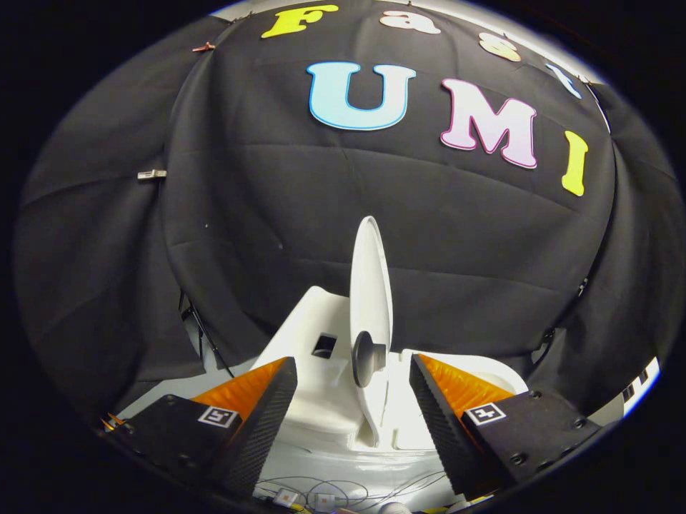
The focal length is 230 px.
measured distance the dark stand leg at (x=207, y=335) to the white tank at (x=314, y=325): 0.858 m
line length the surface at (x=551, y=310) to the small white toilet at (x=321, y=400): 1.134 m
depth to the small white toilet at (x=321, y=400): 0.263 m
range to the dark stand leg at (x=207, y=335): 0.959 m
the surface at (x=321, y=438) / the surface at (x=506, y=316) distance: 0.919 m
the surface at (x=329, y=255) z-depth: 0.756 m
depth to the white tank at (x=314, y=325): 0.435 m
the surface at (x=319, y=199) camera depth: 0.690 m
